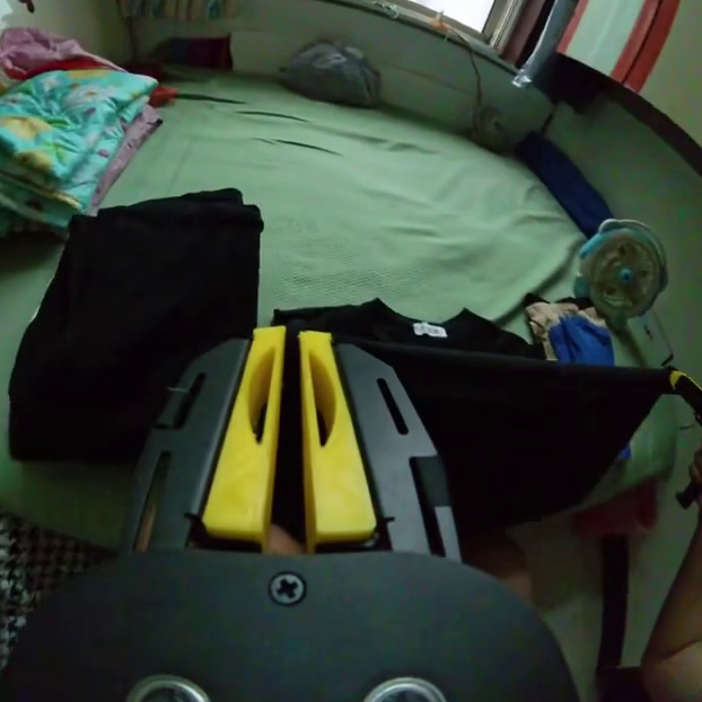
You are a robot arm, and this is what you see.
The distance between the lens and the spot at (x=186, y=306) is 42.3 cm.
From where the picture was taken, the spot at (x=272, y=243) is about 68.5 cm away.
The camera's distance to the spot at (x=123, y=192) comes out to 65.3 cm.
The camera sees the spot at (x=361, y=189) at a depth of 95.0 cm.
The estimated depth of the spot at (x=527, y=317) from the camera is 86.7 cm.
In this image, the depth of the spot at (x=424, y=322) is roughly 72.2 cm.
